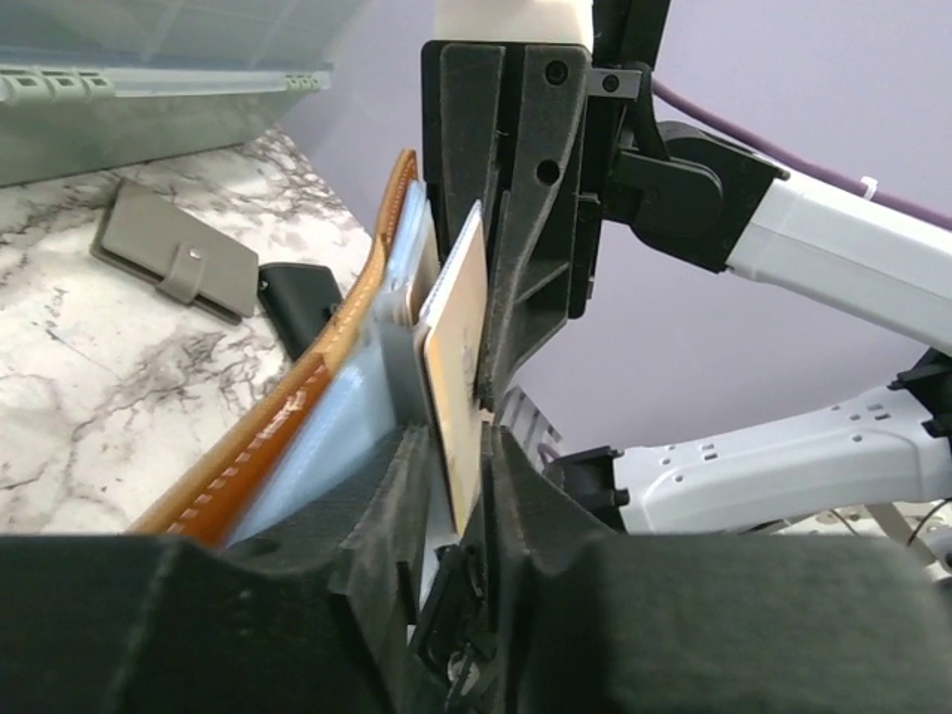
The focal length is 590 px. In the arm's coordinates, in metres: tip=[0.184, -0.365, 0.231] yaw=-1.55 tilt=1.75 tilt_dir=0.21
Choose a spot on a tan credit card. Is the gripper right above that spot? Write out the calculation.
Tan credit card: at (454, 308)
Where the gripper would land: (445, 444)
Gap right in the picture ~ -0.022 m
Gap up in the picture ~ 0.014 m
Picture right, in the arm's axes = (cos(yaw), sin(yaw)) = (cos(-1.55), sin(-1.55)) = (0.021, -1.000)
Picture up, in the arm's axes = (-sin(yaw), cos(yaw)) = (1.000, 0.021)
Move = gap right * picture right + gap up * picture up = -0.022 * (0.021, -1.000) + 0.014 * (1.000, 0.021) = (0.014, 0.022) m
New position = tip + move = (0.184, -0.365) + (0.014, 0.022) = (0.198, -0.343) m
Distance to move = sqrt(0.014**2 + 0.022**2) = 0.026 m
Lined up (within 0.02 m)? 0.026 >= 0.02, so no
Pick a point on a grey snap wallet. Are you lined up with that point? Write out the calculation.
Grey snap wallet: at (146, 237)
Where the gripper would land: (445, 444)
Gap right in the picture ~ -0.106 m
Gap up in the picture ~ 0.246 m
Picture right, in the arm's axes = (cos(yaw), sin(yaw)) = (cos(-1.55), sin(-1.55)) = (0.021, -1.000)
Picture up, in the arm's axes = (-sin(yaw), cos(yaw)) = (1.000, 0.021)
Move = gap right * picture right + gap up * picture up = -0.106 * (0.021, -1.000) + 0.246 * (1.000, 0.021) = (0.244, 0.111) m
New position = tip + move = (0.184, -0.365) + (0.244, 0.111) = (0.428, -0.254) m
Distance to move = sqrt(0.244**2 + 0.111**2) = 0.268 m
Lined up (within 0.02 m)? 0.268 >= 0.02, so no
